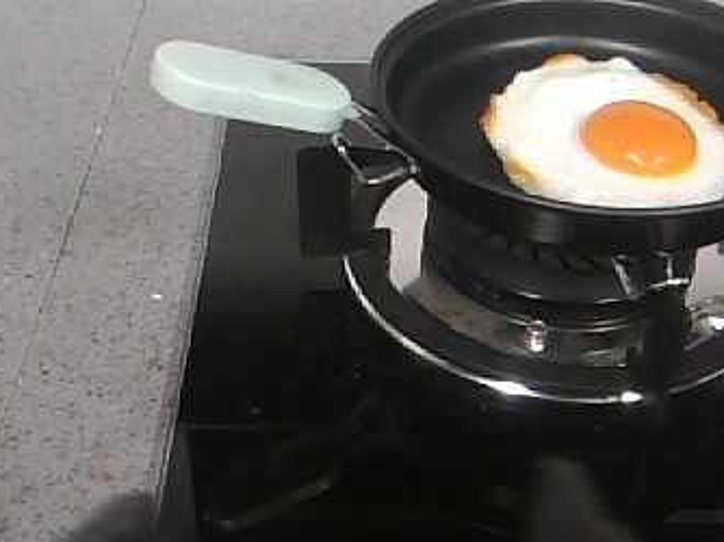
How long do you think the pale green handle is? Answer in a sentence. I make the pale green handle about 6.3 cm.
